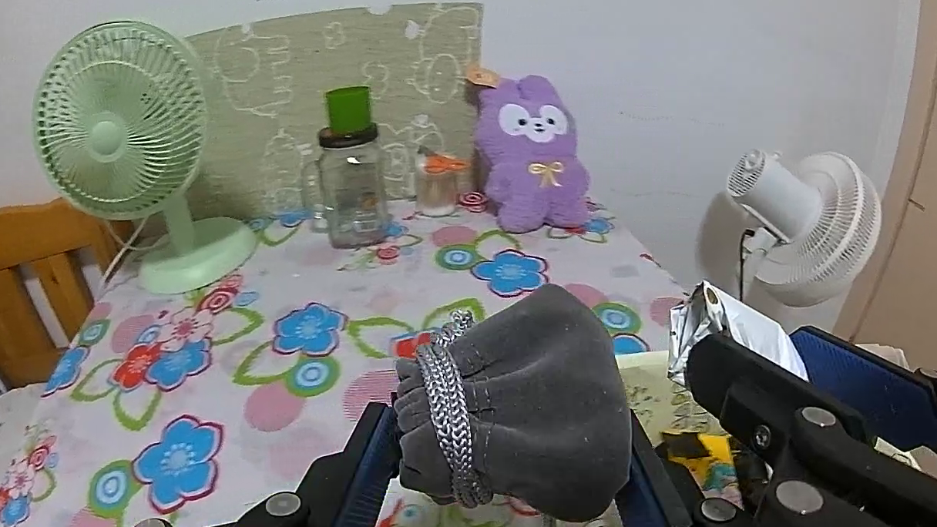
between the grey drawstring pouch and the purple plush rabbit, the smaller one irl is the grey drawstring pouch.
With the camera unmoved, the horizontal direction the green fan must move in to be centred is right.
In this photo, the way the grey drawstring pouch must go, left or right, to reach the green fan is left.
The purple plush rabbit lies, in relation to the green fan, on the right side of it in the image.
